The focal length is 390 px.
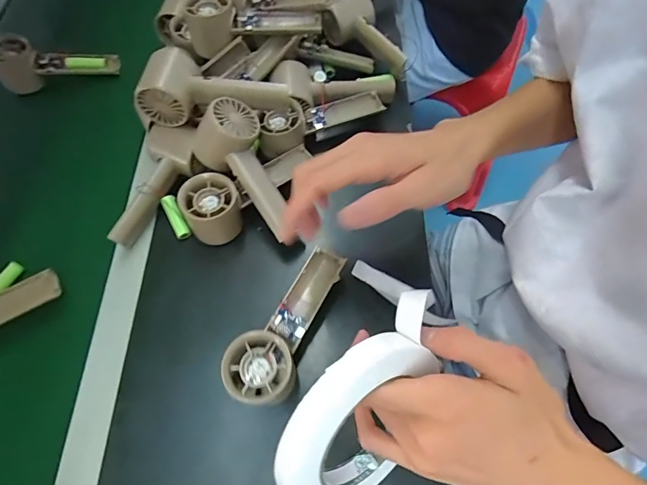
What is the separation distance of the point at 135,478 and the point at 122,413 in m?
0.06

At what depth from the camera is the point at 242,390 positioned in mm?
322

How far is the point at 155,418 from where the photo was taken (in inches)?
14.69

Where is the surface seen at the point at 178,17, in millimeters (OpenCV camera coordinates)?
(-191, -297, 526)

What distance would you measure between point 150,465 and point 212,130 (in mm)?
319

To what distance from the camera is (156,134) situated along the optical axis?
44.2 centimetres

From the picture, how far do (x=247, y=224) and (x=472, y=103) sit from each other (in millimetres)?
787

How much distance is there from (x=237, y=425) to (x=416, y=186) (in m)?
0.29

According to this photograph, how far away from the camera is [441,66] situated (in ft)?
2.74

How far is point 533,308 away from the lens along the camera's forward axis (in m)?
0.36

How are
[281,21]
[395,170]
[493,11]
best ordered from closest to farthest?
[395,170]
[281,21]
[493,11]

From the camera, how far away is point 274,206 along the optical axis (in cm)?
41.0

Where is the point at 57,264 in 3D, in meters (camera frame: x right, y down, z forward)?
(-0.555, 0.046, 0.830)

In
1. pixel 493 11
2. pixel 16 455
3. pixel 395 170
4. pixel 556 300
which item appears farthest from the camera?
pixel 493 11

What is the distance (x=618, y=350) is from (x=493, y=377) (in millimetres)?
128

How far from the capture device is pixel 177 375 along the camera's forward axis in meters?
0.40

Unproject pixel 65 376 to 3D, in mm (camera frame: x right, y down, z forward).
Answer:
(-276, 143, 424)

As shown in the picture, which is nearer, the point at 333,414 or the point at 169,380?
the point at 333,414

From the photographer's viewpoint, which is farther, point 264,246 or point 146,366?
point 264,246

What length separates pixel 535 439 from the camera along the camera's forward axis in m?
0.22

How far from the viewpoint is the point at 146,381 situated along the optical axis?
388 millimetres

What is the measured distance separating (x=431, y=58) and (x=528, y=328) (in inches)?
24.17
